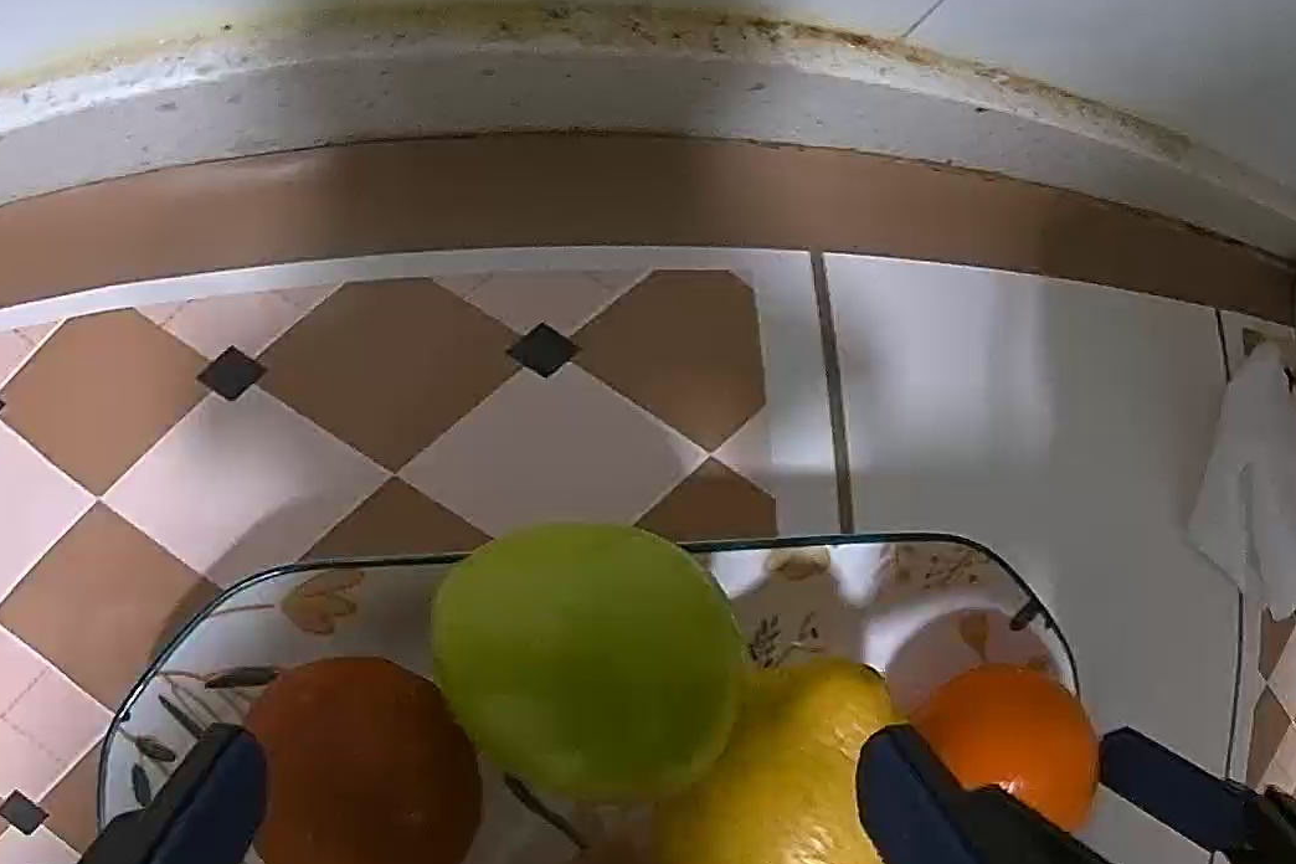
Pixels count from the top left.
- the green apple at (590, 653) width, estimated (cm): 6
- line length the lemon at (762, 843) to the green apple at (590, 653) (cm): 6
